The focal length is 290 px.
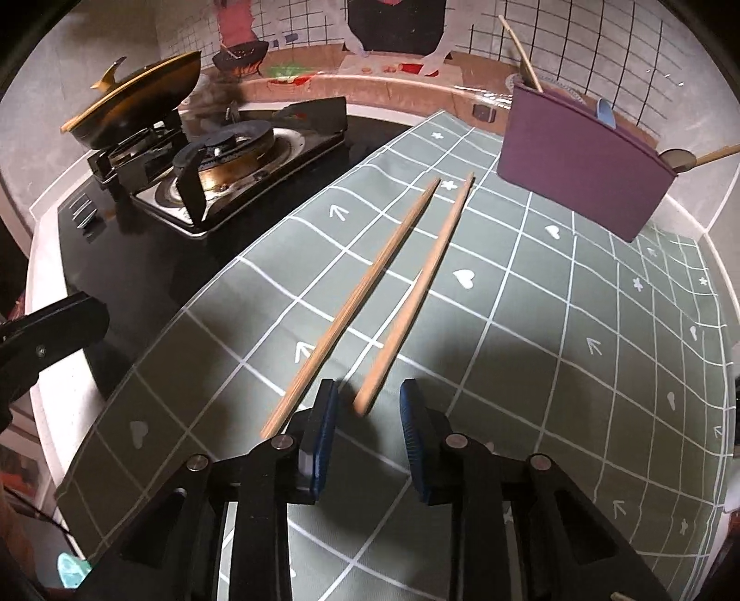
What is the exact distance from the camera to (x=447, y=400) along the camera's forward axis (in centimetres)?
12.7

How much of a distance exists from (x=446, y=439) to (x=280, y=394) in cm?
8.3

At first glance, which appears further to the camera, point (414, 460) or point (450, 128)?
point (450, 128)

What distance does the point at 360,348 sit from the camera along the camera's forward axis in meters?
0.143

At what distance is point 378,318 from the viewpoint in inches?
6.03

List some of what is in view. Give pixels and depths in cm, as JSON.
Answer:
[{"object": "purple holder", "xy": [582, 156], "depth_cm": 17.6}, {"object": "stove", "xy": [222, 170], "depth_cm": 21.7}]

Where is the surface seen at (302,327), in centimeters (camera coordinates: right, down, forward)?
(-3.5, 0.7, 14.9)

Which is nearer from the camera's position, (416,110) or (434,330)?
(434,330)

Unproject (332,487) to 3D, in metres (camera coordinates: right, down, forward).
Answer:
(-0.016, 0.074, 0.106)

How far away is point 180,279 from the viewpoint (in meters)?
0.167

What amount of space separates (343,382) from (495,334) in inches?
3.43

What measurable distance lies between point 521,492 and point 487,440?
0.056m

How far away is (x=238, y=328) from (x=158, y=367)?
0.054 meters

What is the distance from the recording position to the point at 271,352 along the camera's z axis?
5.54 inches

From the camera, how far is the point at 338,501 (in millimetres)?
102

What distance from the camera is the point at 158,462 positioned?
0.332 ft

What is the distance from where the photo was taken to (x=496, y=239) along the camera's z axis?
19.1 centimetres

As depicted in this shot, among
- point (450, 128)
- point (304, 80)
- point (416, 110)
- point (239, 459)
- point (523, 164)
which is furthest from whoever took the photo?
point (304, 80)
